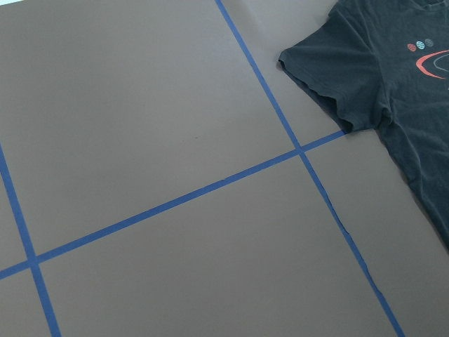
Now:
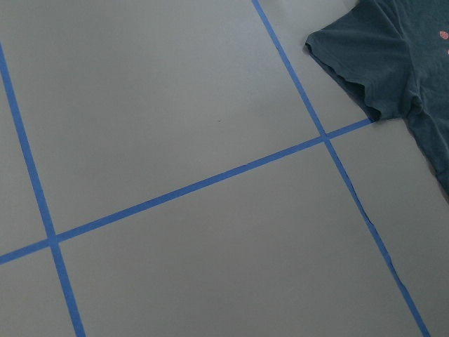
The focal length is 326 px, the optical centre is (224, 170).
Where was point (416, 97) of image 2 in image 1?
[386, 108]
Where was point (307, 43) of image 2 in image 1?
[280, 59]
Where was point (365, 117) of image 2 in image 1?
[338, 129]
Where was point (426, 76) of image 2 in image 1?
[395, 87]
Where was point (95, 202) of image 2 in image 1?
[74, 222]
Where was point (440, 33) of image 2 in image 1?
[408, 45]
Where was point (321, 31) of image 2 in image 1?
[293, 47]
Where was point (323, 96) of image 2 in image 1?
[296, 110]
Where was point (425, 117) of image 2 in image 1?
[396, 127]
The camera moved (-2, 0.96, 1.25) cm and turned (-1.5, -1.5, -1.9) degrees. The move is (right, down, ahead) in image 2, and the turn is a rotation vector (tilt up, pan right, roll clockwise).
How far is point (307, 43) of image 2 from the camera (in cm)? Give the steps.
Same point in image 1: (280, 59)
Lens distortion: small
With the camera's turn undone = (280, 59) rotated by (1.5, 1.5, 1.9) degrees = (293, 51)
Parallax in x = 293 - 307 = -14 px
Pixels from centre = 293 - 224 = 69 px
Depth = (focal length · move right - pixels from centre · move ahead) / parallax = (326 · (-2) - 69 · 1.25) / (-14) = (-652 - 86.25) / (-14) = -738.25 / (-14) = 52.7 cm
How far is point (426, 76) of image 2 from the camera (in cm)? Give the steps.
Same point in image 1: (395, 87)
Lens distortion: small
With the camera's turn undone = (395, 87) rotated by (1.5, 1.5, 1.9) degrees = (410, 83)
Parallax in x = 410 - 426 = -16 px
Pixels from centre = 410 - 224 = 186 px
Depth = (focal length · move right - pixels from centre · move ahead) / parallax = (326 · (-2) - 186 · 1.25) / (-16) = (-652 - 232.5) / (-16) = -884.5 / (-16) = 55.3 cm
